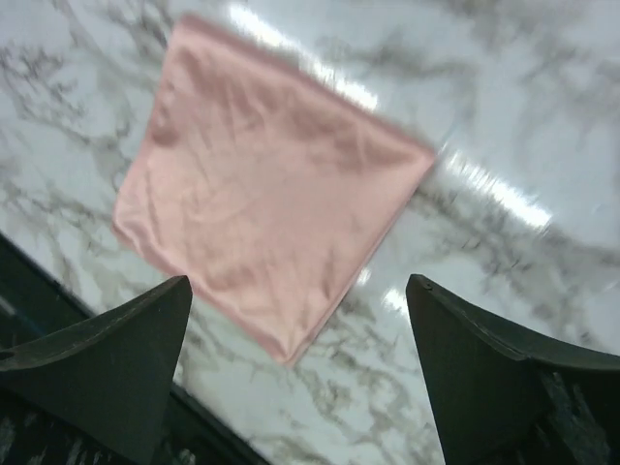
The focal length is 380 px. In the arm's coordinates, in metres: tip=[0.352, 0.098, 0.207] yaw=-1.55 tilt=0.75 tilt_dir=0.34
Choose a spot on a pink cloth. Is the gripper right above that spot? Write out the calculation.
Pink cloth: at (263, 189)
Going straight down, the gripper lands at: (368, 220)
Gap right in the picture ~ -0.097 m
Gap up in the picture ~ 0.027 m
Picture right, in the arm's axes = (cos(yaw), sin(yaw)) = (cos(-1.55), sin(-1.55)) = (0.021, -1.000)
Picture up, in the arm's axes = (-sin(yaw), cos(yaw)) = (1.000, 0.021)
Move = gap right * picture right + gap up * picture up = -0.097 * (0.021, -1.000) + 0.027 * (1.000, 0.021) = (0.025, 0.098) m
Goal = tip + move = (0.352, 0.098) + (0.025, 0.098) = (0.377, 0.196) m
Distance to move = sqrt(0.025**2 + 0.098**2) = 0.101 m
Lined up (within 0.02 m)? 0.101 >= 0.02, so no
